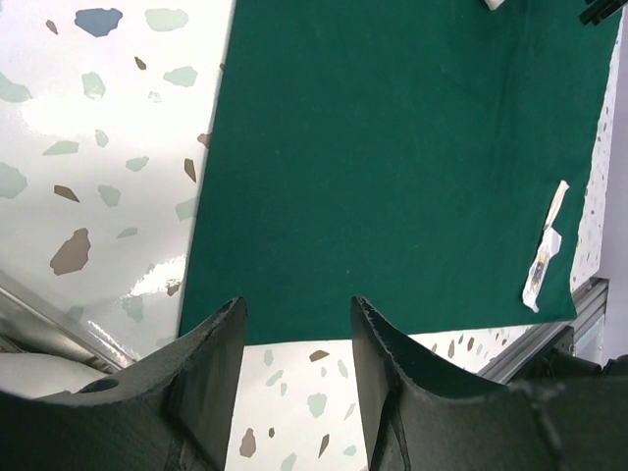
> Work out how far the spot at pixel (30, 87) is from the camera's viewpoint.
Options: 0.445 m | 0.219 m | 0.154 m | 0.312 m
0.154 m
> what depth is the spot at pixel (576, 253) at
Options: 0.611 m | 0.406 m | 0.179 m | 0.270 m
0.611 m
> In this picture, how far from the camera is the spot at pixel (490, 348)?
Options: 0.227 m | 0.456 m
0.456 m
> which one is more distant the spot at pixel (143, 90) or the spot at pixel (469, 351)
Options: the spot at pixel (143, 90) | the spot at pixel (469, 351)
the spot at pixel (469, 351)
